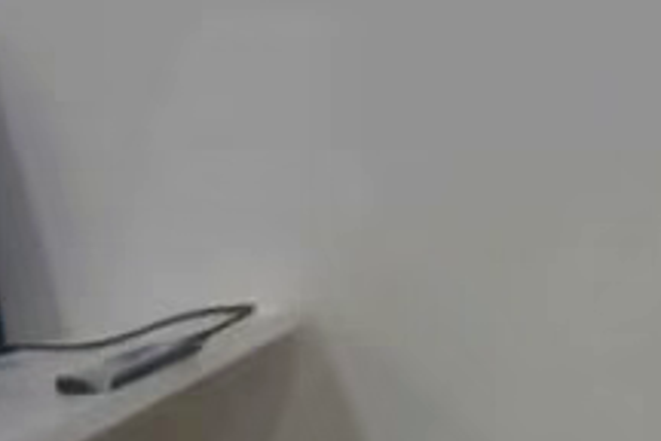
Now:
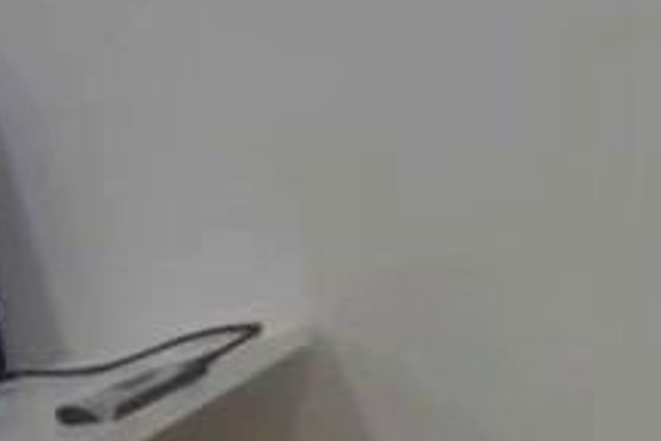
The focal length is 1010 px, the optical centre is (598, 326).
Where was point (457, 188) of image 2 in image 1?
[446, 179]
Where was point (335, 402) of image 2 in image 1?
[322, 383]
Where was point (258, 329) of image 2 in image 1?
[251, 309]
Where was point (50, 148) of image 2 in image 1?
[52, 130]
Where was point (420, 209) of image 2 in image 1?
[410, 199]
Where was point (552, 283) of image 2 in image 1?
[535, 273]
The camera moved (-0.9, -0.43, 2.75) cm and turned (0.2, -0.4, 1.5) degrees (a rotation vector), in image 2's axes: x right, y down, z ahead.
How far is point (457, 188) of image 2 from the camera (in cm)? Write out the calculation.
In image 1: (446, 179)
Lens distortion: small
Without the rotation = (446, 179) rotated by (-0.2, 0.4, -1.5) degrees = (450, 187)
Parallax in x = 450 - 457 = -7 px, too small to triangulate
Estimated depth ≈ 70.8 cm
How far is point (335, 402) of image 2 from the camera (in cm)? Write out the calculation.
In image 1: (322, 383)
Lens distortion: small
Without the rotation = (322, 383) rotated by (-0.2, 0.4, -1.5) degrees = (331, 394)
Parallax in y = 394 - 402 = -8 px, too small to triangulate
Estimated depth ≈ 75.1 cm
